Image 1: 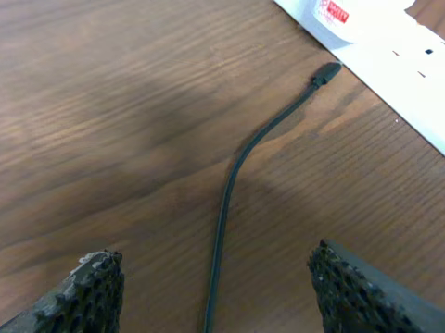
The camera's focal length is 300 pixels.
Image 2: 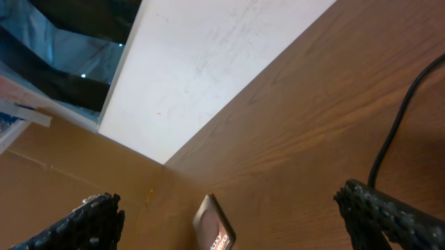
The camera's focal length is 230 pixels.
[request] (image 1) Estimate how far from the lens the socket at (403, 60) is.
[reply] Maybe 0.224m.
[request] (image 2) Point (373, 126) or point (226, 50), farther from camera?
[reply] Point (226, 50), it's more distant.
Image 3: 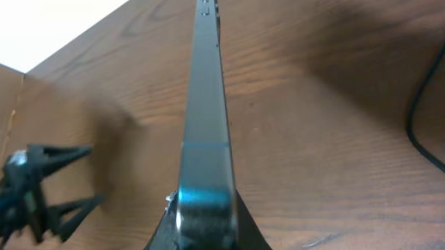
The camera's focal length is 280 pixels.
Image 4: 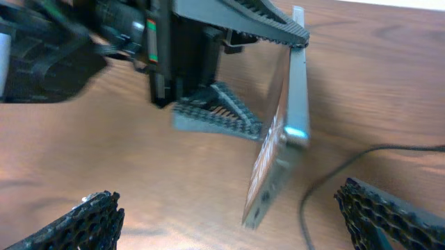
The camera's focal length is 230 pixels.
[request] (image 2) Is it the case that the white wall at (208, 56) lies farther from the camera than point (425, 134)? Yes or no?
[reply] Yes.
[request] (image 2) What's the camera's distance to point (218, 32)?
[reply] About 0.613m from the camera.
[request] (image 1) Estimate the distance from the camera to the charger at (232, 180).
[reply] The charger at (232, 180) sits about 0.189m away.
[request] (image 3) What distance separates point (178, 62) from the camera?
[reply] About 0.484m from the camera.
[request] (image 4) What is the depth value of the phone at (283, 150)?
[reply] 0.082m from the camera.
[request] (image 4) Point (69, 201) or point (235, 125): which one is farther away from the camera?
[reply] Point (69, 201) is more distant.
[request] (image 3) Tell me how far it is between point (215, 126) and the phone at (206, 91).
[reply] Just about 0.014m.
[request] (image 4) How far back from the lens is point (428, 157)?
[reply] 0.308m from the camera.
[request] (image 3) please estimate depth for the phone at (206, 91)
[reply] About 0.086m from the camera.
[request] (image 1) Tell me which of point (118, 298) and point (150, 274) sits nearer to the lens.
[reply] Point (118, 298), I think.
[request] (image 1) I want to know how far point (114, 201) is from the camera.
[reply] 0.178m from the camera.
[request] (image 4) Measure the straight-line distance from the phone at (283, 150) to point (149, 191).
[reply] Around 0.288m.
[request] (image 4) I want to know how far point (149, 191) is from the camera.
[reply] The depth is 0.325m.
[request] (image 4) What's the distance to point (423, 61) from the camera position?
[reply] Approximately 0.383m.
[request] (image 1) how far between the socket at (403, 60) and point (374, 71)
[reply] Best guess: 0.019m.
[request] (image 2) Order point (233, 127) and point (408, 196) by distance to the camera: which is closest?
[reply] Looks like point (408, 196).
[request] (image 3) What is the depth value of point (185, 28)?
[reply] About 0.501m.
